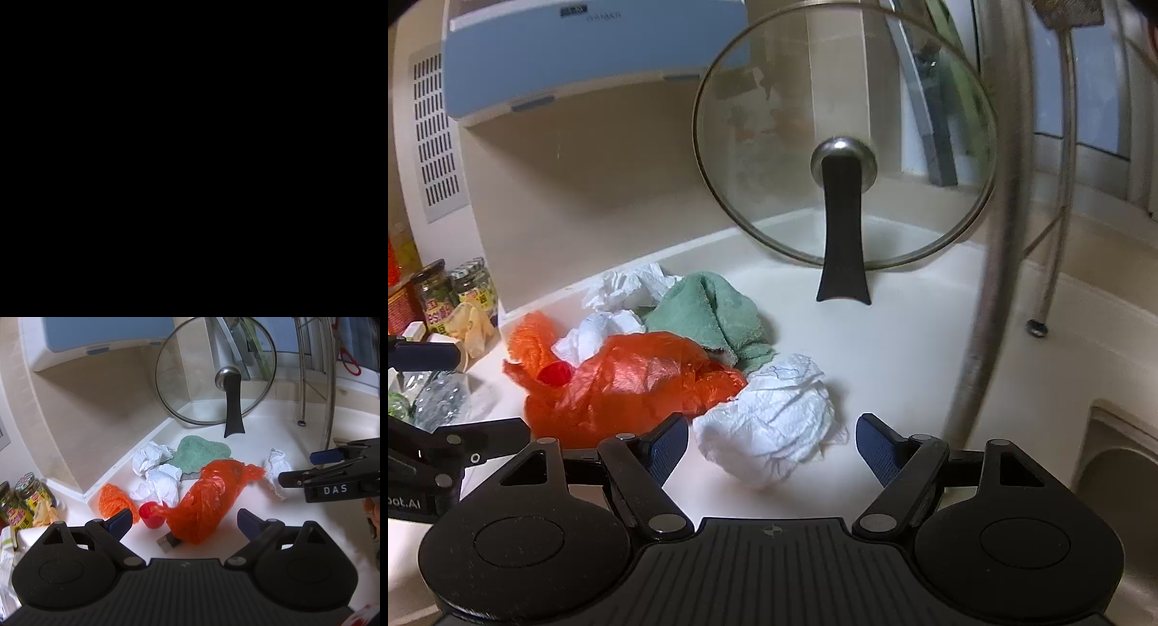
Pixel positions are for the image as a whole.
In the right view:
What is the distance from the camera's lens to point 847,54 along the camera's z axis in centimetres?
37.5

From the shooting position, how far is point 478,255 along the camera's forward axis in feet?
1.37

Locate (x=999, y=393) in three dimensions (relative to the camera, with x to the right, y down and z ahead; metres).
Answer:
(0.186, 0.049, 0.240)

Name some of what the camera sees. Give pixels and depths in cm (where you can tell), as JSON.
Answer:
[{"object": "sink", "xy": [1110, 457]}, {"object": "green cloth", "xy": [720, 318], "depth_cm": 29.6}, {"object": "orange plastic bag", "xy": [628, 379], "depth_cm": 20.9}]

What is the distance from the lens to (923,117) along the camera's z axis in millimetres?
360

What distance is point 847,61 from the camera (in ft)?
1.25

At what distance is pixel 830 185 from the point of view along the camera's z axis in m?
0.31

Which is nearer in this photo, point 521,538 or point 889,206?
point 521,538

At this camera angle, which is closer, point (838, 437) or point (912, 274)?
point (838, 437)

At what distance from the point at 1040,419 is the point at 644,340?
0.965 ft

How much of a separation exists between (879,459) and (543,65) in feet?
1.12

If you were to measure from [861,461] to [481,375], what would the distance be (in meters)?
0.40

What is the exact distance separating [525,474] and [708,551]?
5.3 centimetres

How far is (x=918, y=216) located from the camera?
41.4 cm

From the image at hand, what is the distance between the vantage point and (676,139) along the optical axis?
0.36 metres

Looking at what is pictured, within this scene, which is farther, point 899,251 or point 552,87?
point 899,251

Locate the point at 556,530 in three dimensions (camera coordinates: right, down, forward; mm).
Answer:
(-37, 35, 48)

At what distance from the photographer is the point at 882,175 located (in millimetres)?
445
